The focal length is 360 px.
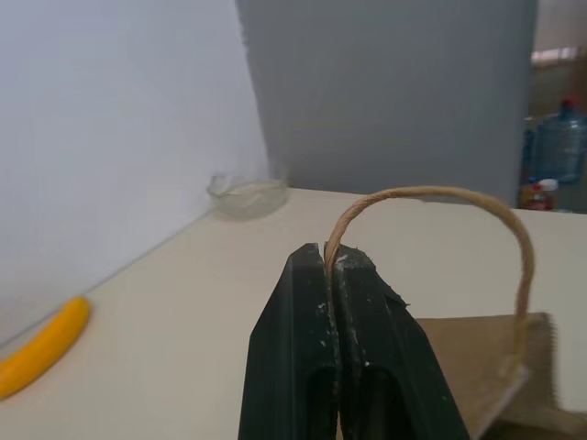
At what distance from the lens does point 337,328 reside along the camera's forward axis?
70mm

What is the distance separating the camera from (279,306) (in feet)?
0.230

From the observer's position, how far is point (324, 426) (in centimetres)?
6.1

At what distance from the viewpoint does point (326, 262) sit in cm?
8.3

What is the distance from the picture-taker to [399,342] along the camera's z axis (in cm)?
6.3

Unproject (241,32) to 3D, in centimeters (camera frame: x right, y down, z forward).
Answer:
(-13.0, -43.7, 85.2)

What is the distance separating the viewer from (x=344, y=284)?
74 mm

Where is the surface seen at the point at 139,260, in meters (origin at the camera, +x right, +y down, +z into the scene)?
(-0.285, 0.075, 0.661)

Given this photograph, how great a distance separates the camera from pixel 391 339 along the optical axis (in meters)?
0.063

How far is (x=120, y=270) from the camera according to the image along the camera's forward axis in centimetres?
63.8

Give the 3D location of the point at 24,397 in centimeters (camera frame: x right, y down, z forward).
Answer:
(-31.1, 20.3, 41.2)

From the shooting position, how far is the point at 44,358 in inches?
17.48
